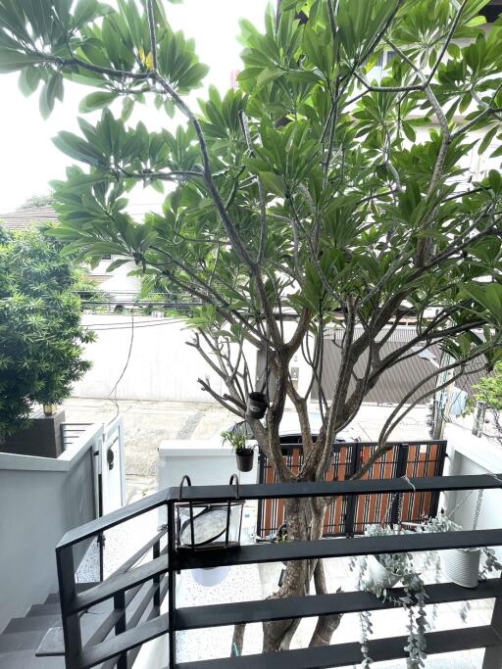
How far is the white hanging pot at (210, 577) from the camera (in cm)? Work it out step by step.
Edge pixels: (191, 573), (229, 570)
True size ≈ 12.6 cm
Size in the image = √((229 − 191)² + (573 − 570)²) = 38 px
Focal length ≈ 360 px
Distance from the camera = focal length × true size / size in the image = 360 × 12.6 / 38 = 119.4 cm
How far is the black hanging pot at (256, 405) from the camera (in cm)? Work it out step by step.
Edge pixels: (257, 391), (257, 420)
True size ≈ 9.2 cm
Size in the image = 420 − 391 = 29 px
Distance from the camera = focal length × true size / size in the image = 360 × 9.2 / 29 = 114.2 cm
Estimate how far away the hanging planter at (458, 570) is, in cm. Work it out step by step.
Edge pixels: (467, 549), (467, 588)
True size ≈ 10.2 cm
Size in the image = 588 − 549 = 39 px
Distance from the camera = focal length × true size / size in the image = 360 × 10.2 / 39 = 94.2 cm
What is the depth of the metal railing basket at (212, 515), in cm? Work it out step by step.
Edge pixels: (232, 474), (232, 546)
True size ≈ 15.9 cm
Size in the image = 546 − 474 = 72 px
Distance from the camera = focal length × true size / size in the image = 360 × 15.9 / 72 = 79.5 cm
